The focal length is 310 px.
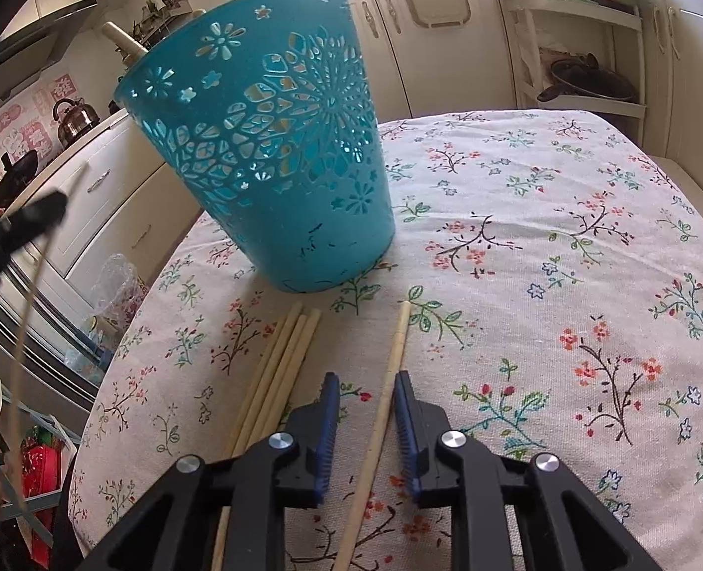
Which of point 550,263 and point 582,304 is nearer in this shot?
point 582,304

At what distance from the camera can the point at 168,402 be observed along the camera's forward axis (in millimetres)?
161

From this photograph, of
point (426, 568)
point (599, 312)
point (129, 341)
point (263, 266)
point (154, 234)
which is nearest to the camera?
point (426, 568)

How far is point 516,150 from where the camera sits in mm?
224

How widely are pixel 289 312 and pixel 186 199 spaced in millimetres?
1470

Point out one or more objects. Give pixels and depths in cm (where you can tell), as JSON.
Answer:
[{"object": "white shelf rack", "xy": [582, 50]}, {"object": "teal cut-out plastic basket", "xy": [274, 159], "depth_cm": 11.9}, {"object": "table", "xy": [592, 254], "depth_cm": 13.2}, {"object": "single chopstick", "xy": [393, 368]}]

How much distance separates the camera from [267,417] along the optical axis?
134mm

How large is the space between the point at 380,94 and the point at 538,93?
1.691 ft

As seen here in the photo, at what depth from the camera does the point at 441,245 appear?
0.175 m

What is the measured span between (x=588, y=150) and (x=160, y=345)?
39.9cm

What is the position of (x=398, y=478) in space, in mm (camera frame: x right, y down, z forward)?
(17, 72, 98)

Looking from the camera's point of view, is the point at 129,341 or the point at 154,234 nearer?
the point at 129,341

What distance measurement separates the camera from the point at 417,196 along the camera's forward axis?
218mm

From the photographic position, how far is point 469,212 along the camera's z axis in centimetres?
18.7

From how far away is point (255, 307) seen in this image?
0.632 ft

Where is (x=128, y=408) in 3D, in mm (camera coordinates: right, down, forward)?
(-167, 86, 168)

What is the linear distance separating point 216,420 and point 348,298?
0.101m

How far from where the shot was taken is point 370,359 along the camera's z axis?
14.0 centimetres
